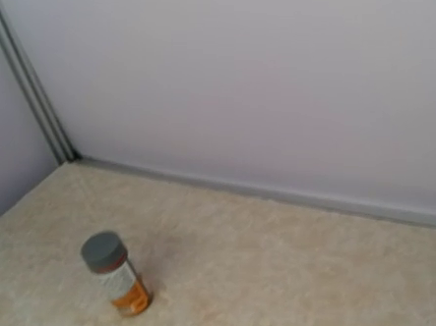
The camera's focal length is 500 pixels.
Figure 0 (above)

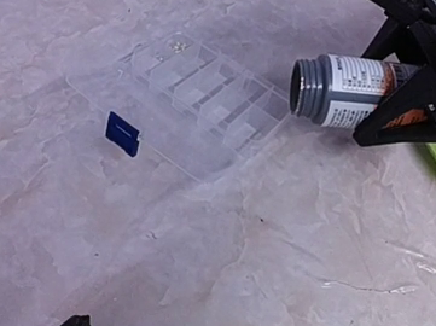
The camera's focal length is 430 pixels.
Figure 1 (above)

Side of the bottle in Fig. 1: right.
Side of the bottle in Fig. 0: left.
